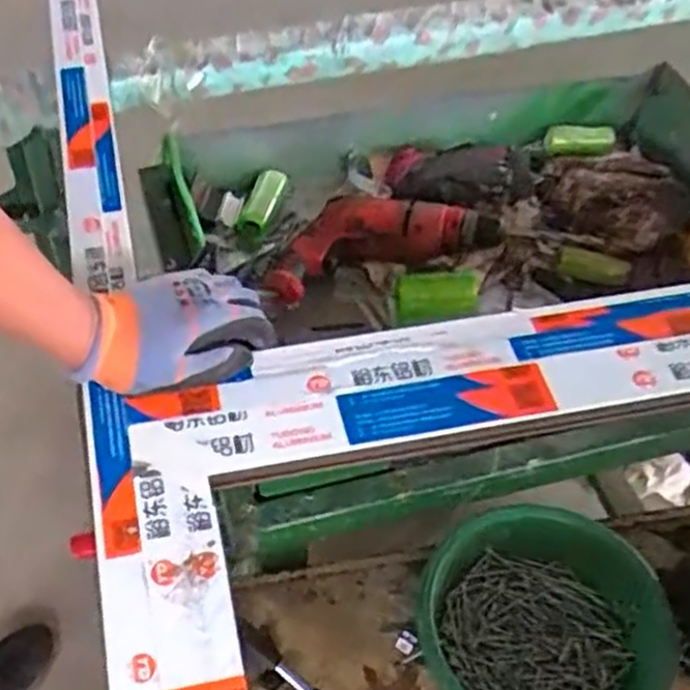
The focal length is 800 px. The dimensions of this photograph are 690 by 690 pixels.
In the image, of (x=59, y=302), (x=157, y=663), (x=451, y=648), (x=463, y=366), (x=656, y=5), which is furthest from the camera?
(x=656, y=5)

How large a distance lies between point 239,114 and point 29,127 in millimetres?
242

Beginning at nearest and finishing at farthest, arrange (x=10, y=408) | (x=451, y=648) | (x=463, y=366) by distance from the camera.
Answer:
1. (x=463, y=366)
2. (x=451, y=648)
3. (x=10, y=408)

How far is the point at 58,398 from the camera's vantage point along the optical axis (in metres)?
1.417

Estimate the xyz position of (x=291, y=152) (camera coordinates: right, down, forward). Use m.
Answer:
(-0.071, -0.243, 1.050)

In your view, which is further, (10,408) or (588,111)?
(10,408)

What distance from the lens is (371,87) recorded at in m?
1.056

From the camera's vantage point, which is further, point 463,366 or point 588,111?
point 588,111

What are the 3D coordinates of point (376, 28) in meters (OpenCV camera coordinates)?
(0.036, -0.389, 1.043)

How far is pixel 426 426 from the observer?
0.564 m

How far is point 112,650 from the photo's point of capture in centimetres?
44.9

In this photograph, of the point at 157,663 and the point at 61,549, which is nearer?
the point at 157,663

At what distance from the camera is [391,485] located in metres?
0.754

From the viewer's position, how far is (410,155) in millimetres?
1067

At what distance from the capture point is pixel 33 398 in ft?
4.652

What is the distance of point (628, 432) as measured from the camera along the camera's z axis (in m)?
0.790

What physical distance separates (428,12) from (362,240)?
31.1 cm

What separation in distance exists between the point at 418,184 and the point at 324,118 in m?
0.149

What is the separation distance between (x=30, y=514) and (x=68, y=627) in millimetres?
230

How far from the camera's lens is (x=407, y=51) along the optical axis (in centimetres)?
107.0

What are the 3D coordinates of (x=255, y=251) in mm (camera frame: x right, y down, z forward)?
(-114, -116, 1011)

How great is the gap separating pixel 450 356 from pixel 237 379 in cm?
16.2

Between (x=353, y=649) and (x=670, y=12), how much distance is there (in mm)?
945
